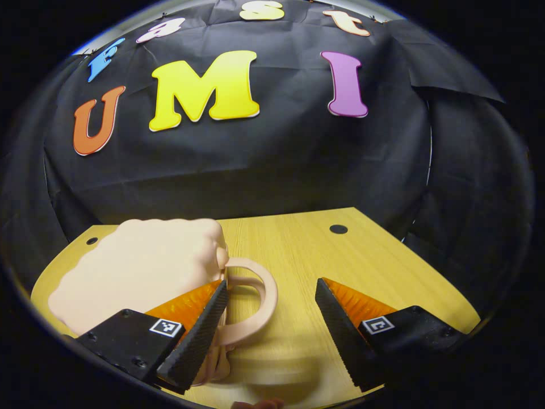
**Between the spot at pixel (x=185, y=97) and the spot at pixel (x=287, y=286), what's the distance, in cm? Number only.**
58.9

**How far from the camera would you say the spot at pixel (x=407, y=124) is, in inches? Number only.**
18.6

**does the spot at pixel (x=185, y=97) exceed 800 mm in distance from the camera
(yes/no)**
No.

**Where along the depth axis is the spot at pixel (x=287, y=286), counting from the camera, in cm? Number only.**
29.8

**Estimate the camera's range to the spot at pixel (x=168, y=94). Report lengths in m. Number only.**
0.368

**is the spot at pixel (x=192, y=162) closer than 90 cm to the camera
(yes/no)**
Yes.

